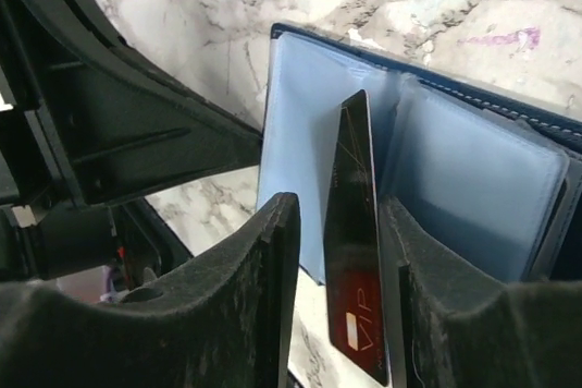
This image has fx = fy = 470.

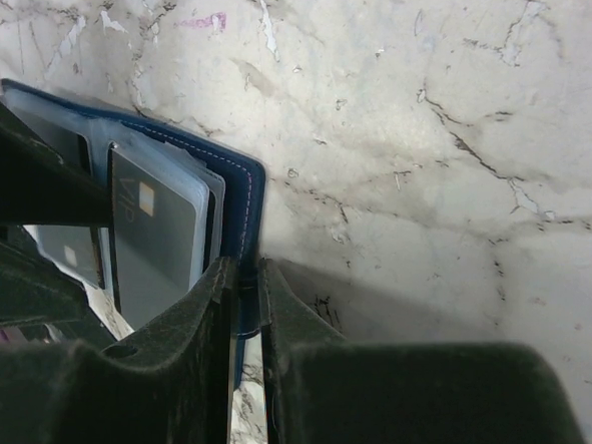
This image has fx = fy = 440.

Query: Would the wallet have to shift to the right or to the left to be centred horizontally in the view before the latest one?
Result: left
